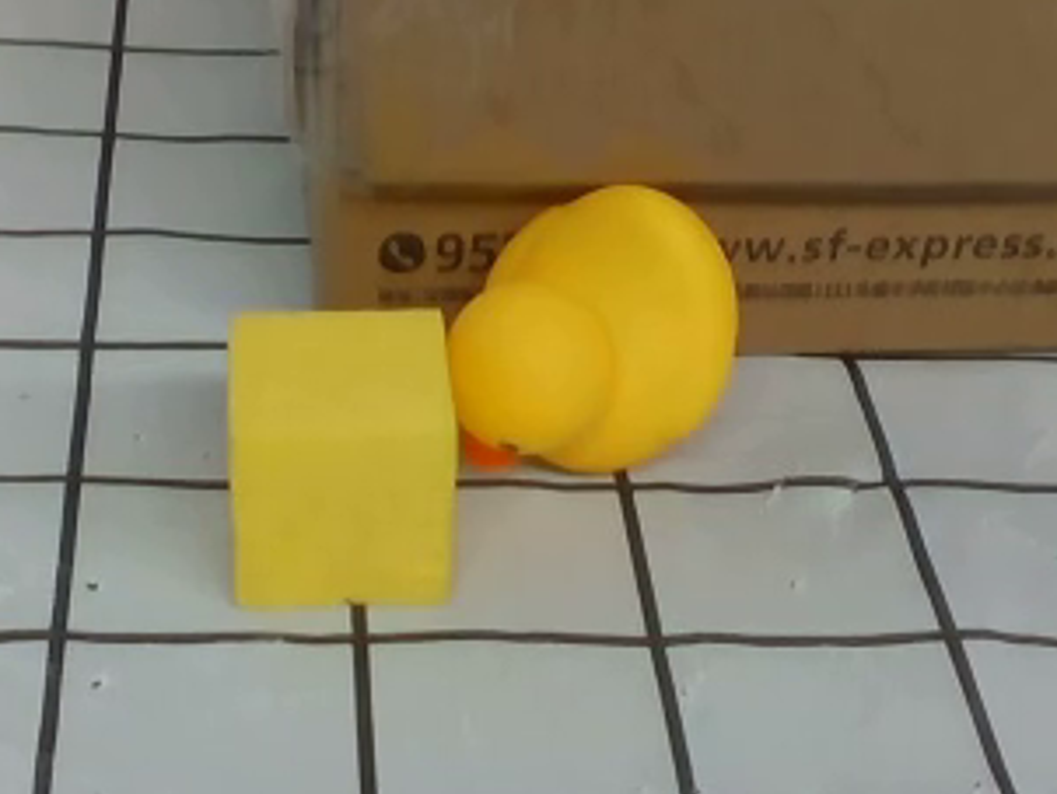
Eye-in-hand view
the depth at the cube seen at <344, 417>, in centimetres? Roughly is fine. Roughly 34cm.
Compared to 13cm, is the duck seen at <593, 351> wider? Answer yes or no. No.
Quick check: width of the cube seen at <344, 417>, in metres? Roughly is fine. Roughly 0.04m.
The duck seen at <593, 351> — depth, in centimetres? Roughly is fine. Roughly 37cm.
